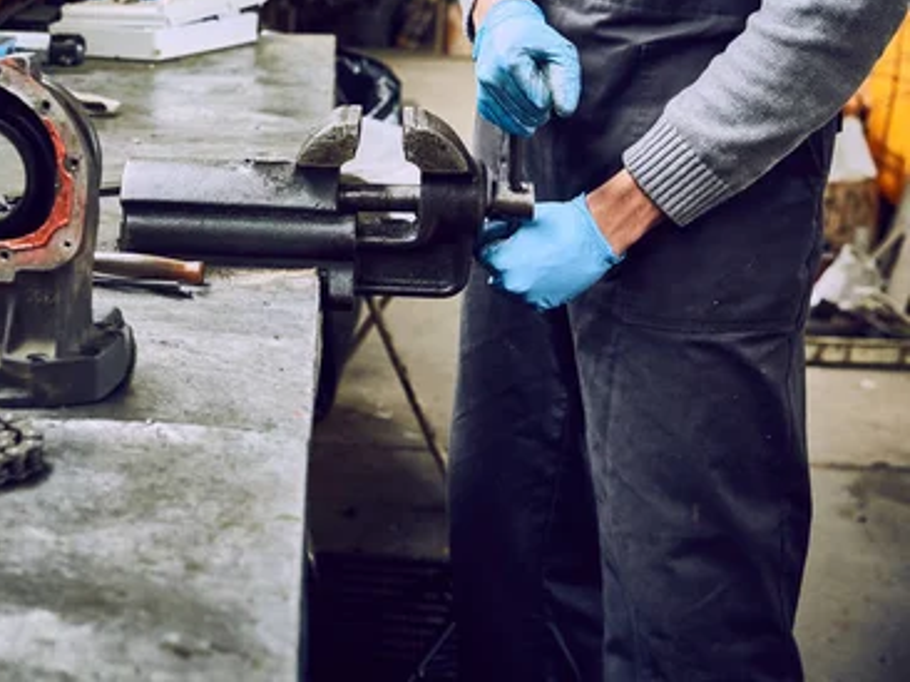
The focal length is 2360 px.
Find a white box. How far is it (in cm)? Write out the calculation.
Pixel: (162, 36)
Opposite edges: (50, 33), (257, 33)
Size in the image = 257 - 50 = 207 px
True size: about 30.0 cm
Distance = focal length * true size / size in the image = 2360 * 30.0 / 207 = 342.0 cm
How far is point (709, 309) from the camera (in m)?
2.010
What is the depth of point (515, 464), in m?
2.229
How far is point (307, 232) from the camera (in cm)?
198.3
